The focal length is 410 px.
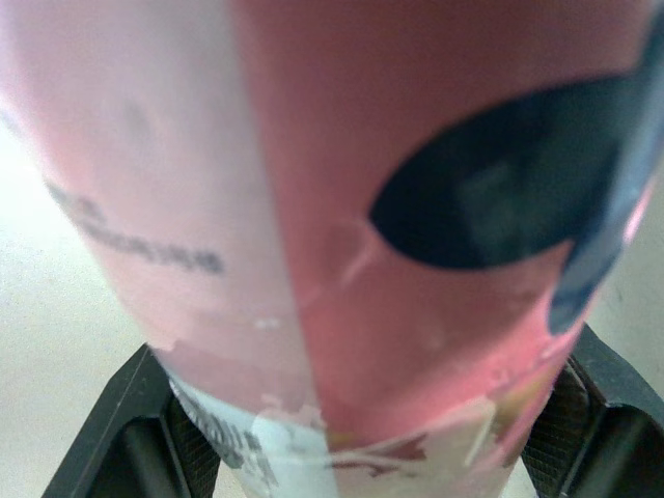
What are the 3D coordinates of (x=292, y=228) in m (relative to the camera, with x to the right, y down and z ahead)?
(-0.004, -0.002, 0.043)

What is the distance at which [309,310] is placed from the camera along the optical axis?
0.154 ft

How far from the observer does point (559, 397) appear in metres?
0.064

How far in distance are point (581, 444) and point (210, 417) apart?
57 millimetres

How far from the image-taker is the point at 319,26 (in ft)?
0.116

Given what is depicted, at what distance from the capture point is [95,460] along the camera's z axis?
56 millimetres

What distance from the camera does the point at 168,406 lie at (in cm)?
6.2

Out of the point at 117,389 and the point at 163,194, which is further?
the point at 117,389

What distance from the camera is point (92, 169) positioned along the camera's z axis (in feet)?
0.151

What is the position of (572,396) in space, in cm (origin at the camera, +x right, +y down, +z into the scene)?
(3.7, 2.3, 6.2)

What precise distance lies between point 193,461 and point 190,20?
0.211 ft

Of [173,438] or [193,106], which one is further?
[173,438]

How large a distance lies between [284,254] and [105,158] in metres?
0.022

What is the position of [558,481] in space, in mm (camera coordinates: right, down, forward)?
(37, 38, 66)

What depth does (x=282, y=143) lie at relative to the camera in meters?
0.039

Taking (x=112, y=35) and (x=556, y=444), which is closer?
(x=112, y=35)

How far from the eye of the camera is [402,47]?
0.037 meters

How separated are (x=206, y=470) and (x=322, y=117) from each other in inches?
2.59

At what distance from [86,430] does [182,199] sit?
0.041 meters

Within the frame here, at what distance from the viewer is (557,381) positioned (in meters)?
0.065

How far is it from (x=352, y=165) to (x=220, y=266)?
0.062 feet
